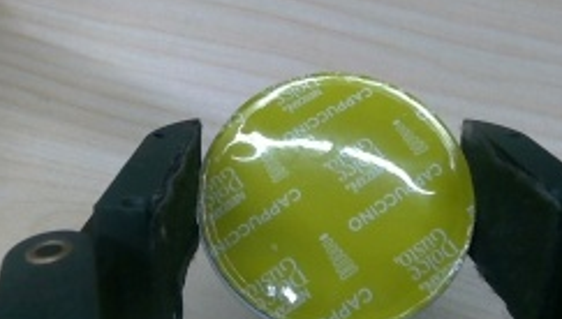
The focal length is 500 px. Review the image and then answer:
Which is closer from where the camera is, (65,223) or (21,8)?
(65,223)

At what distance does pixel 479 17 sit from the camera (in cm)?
18.9

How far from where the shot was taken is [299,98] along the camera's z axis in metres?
0.089

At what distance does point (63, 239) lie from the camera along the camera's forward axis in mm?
68

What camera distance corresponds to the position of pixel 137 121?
175 millimetres

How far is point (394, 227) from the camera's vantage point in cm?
8.3

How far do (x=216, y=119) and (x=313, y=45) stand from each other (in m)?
0.047

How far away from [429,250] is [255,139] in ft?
0.112

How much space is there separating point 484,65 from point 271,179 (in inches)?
4.90

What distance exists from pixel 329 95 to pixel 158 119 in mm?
100

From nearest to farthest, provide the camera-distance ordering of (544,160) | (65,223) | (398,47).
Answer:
(544,160) → (65,223) → (398,47)

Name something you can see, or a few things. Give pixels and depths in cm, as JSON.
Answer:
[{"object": "coffee capsule", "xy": [334, 197], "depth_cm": 8.4}]

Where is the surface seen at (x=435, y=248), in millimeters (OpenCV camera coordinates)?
(25, 14, 83)

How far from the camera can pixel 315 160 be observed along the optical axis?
0.086 metres

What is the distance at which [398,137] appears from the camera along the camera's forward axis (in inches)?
3.45

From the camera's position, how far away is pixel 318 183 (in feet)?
0.278

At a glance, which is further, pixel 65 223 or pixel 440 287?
pixel 65 223

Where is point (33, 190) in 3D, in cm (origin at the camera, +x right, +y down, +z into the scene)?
(-8.0, 1.0, 16.5)
